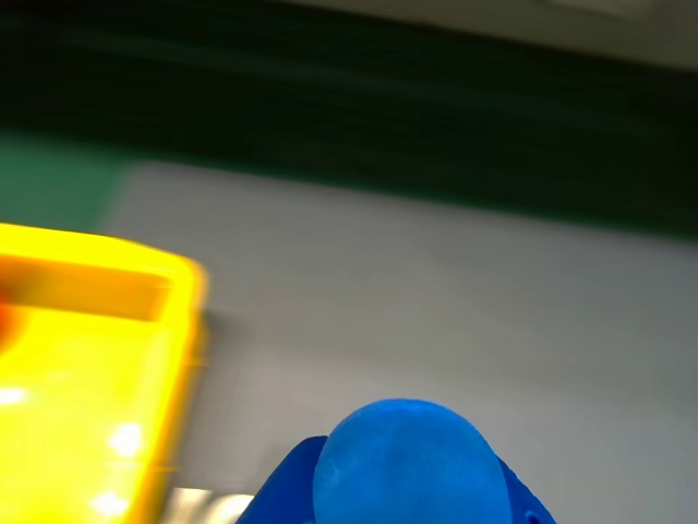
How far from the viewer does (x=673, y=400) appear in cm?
21.1

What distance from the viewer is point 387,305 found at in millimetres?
225

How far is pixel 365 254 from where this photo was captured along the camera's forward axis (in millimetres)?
241

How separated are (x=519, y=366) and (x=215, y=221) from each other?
20.2 cm

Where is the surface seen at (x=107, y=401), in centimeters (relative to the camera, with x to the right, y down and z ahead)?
(-11.3, 6.3, 17.9)

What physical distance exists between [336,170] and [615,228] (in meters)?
0.20

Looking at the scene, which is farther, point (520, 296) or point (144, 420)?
point (520, 296)

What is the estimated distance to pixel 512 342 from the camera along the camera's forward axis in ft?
0.72

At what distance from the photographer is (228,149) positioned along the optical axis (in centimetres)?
27.4

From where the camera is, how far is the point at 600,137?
1.051 ft

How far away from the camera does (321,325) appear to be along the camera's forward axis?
0.21 meters

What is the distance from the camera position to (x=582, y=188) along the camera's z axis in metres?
0.29

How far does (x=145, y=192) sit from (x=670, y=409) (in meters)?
0.34

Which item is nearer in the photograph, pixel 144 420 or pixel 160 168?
pixel 144 420

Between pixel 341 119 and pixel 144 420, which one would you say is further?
pixel 341 119

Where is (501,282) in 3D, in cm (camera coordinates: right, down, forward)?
(9.8, 0.9, 24.0)

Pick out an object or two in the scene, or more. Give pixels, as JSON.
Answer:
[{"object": "blue ball", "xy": [407, 464]}]

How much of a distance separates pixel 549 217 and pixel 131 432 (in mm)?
275
